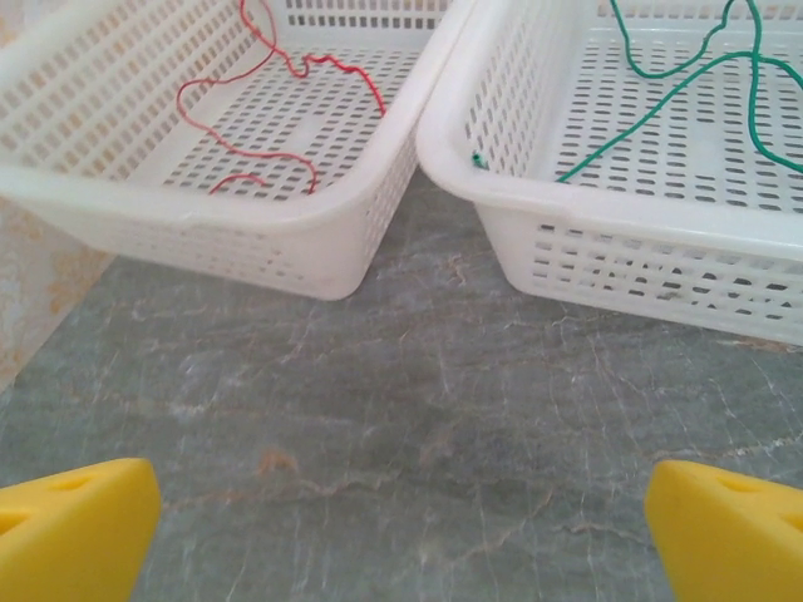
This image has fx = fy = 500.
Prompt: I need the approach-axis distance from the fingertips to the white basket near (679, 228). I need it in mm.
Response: 71 millimetres

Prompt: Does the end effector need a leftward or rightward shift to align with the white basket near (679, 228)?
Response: Right

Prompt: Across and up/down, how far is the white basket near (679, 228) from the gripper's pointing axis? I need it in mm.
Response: Right 81 millimetres, then up 29 millimetres

